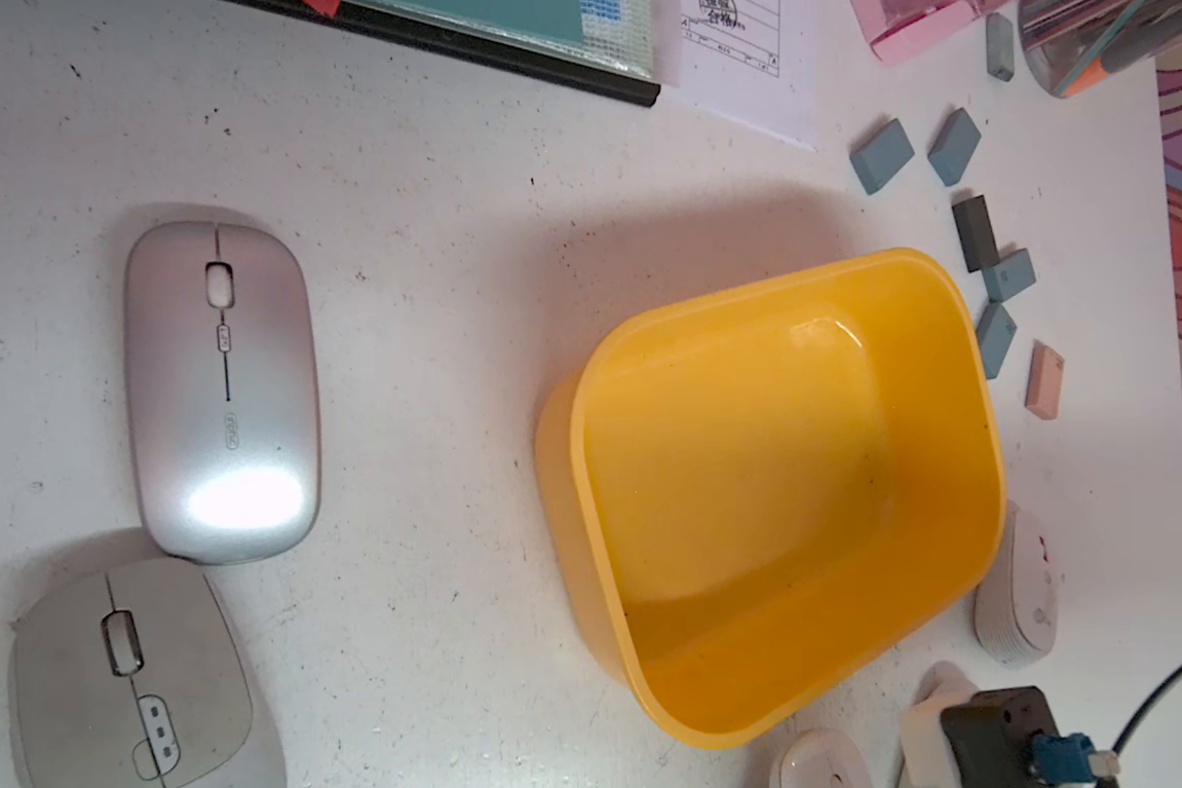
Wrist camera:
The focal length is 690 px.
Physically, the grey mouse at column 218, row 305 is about 11.0 cm in length.
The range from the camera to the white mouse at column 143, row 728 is 20.4 cm.
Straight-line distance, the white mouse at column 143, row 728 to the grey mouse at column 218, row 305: 12.6 cm.
